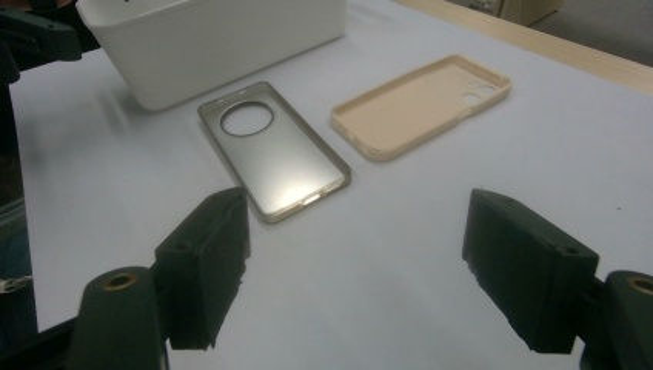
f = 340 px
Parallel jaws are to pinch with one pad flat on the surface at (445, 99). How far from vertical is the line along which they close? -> 1 deg
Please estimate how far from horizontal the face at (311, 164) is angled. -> 0 deg
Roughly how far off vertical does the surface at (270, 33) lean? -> 2 deg
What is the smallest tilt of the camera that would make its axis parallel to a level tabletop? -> 49 deg
